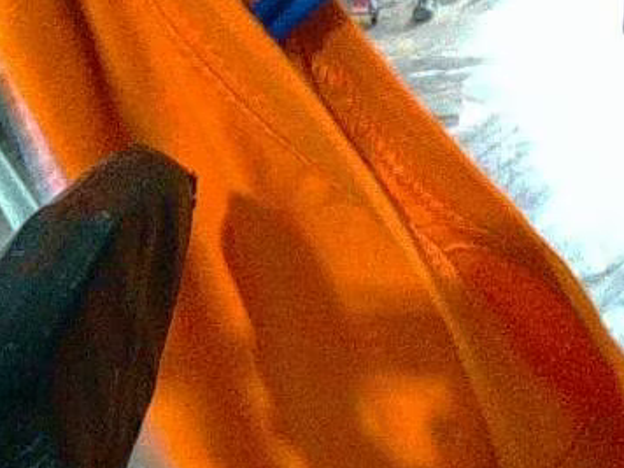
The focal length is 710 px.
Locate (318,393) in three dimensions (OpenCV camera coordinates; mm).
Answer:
(1, 26, 122)

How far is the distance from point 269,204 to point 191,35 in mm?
29

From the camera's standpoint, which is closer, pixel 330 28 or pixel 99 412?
pixel 99 412

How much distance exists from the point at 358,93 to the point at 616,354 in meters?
0.059

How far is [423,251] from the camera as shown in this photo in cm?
11.3

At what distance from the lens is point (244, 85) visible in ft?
0.350

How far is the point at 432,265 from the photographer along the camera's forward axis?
0.372 ft

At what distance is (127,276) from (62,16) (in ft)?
0.159

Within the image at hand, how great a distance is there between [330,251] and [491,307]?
2.9cm

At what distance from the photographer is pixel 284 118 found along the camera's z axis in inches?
4.20

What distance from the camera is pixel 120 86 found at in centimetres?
11.0

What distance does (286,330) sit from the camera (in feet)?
0.394

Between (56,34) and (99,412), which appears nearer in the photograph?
(99,412)

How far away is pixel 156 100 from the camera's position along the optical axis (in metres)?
0.111

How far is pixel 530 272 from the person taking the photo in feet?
0.375

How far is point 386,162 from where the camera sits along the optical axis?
0.367ft

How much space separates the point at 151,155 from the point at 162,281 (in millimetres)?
16

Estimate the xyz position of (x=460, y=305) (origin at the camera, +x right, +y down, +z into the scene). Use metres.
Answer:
(0.024, 0.012, 0.115)

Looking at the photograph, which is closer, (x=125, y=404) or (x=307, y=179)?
(x=125, y=404)

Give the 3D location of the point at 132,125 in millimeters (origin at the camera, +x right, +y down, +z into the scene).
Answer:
(-28, -17, 113)

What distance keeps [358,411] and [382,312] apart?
1.8 cm
